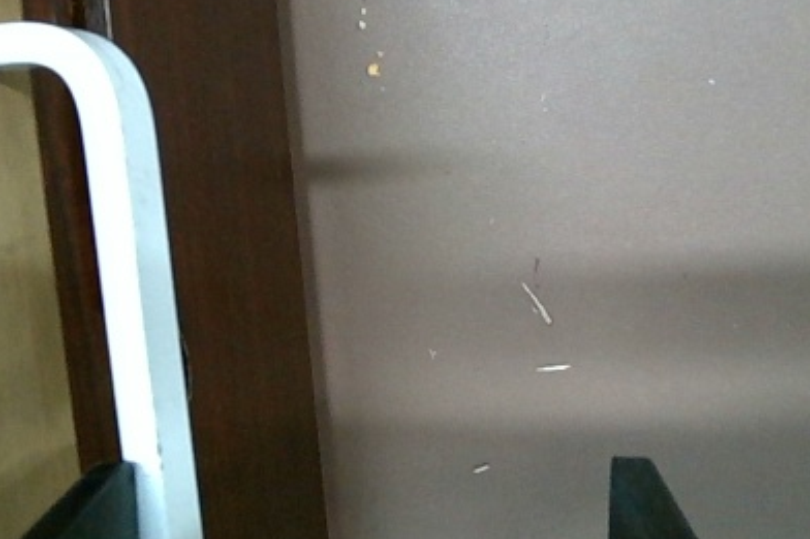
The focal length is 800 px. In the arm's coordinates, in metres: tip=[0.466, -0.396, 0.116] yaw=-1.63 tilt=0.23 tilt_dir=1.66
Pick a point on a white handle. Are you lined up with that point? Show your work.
White handle: pixel (114, 108)
Where the gripper would land: (477, 306)
Gap right in the image: about -0.037 m
Gap up in the image: about 0.077 m
Image right, in the arm's axes = (cos(yaw), sin(yaw)) = (cos(-1.63), sin(-1.63)) = (-0.059, -0.998)
Image up, in the arm's axes = (-sin(yaw), cos(yaw)) = (0.998, -0.059)
Move = gap right * image right + gap up * image up = -0.037 * (-0.059, -0.998) + 0.077 * (0.998, -0.059) = (0.079, 0.032) m
New position = tip + move = (0.466, -0.396) + (0.079, 0.032) = (0.545, -0.364) m
Distance to move = sqrt(0.079^2 + 0.032^2) = 0.085 m
Lined up (within 0.02 m)? 0.085 >= 0.02, so no
